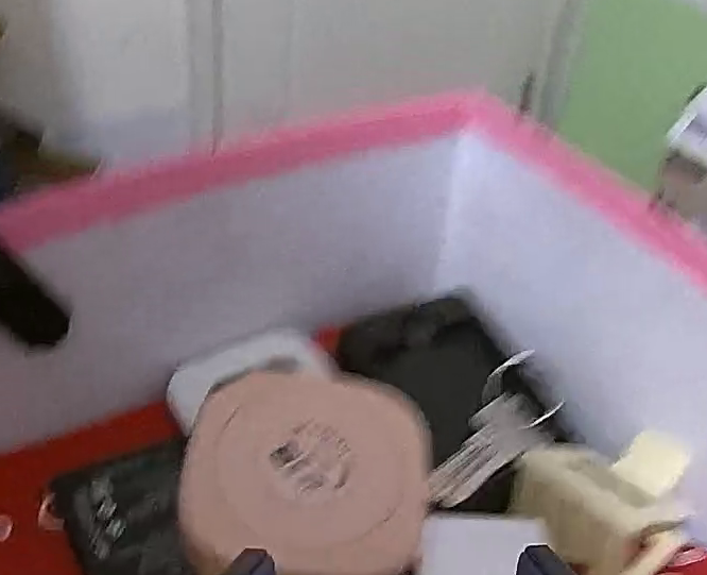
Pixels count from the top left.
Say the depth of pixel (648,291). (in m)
About 0.244 m.
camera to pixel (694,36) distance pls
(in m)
About 1.355 m.
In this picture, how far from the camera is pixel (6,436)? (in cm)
I'd say 25.5 cm.
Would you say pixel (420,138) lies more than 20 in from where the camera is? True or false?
false
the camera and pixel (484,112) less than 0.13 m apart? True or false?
false
